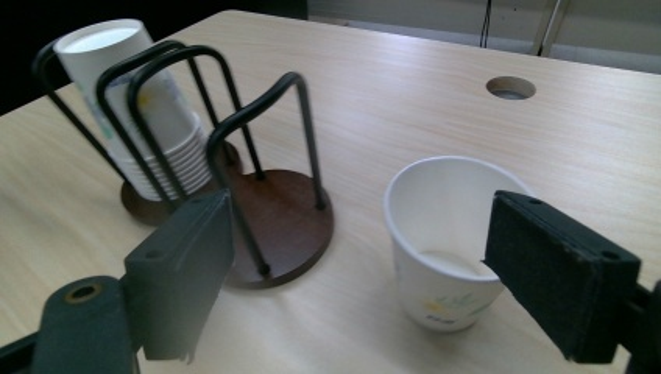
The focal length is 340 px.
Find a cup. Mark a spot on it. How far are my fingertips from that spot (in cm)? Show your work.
Where the fingertips would meet: pixel (356, 206), depth ≈ 11.2 cm
Cup: pixel (438, 192), depth ≈ 19.4 cm
Ahead = object depth − fingertip depth = 19.4 − 11.2 = 8.2 cm
Right of the fingertips ≈ 5.4 cm
Down from the fingertips ≈ -0.3 cm
Distance = √(ahead² + right² + down²) = √(8.2² + 5.4² + (-0.3)²) = 9.8 cm
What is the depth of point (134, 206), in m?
0.279
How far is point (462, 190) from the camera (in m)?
0.190
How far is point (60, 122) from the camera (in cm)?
41.4
